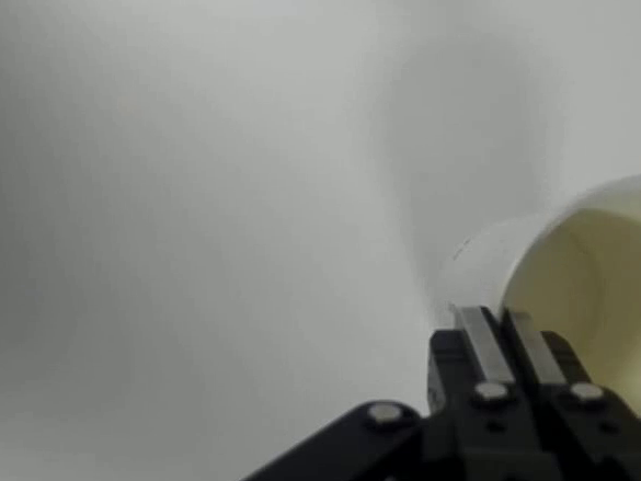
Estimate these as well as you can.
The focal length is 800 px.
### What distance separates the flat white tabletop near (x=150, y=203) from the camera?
Around 37.9 cm

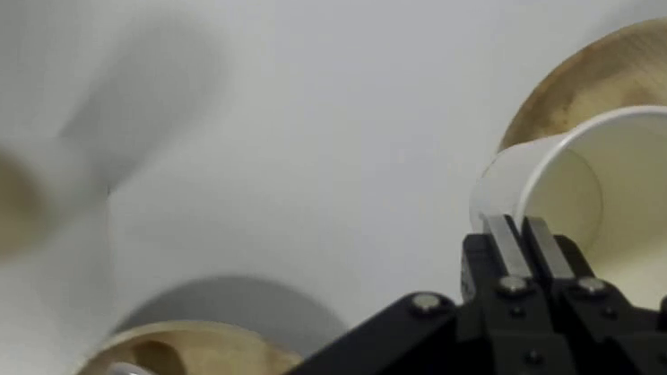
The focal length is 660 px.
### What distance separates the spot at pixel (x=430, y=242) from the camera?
Around 47.9 cm

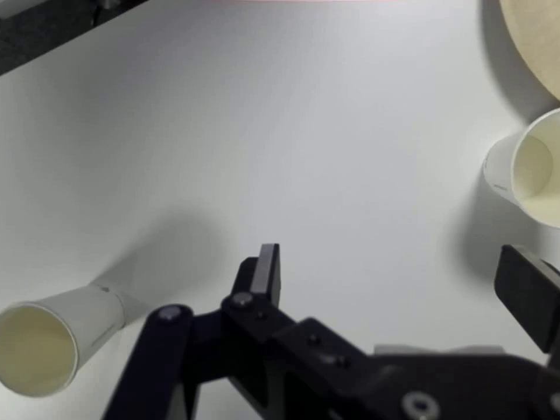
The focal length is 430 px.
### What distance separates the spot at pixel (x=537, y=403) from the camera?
Around 8.0 cm

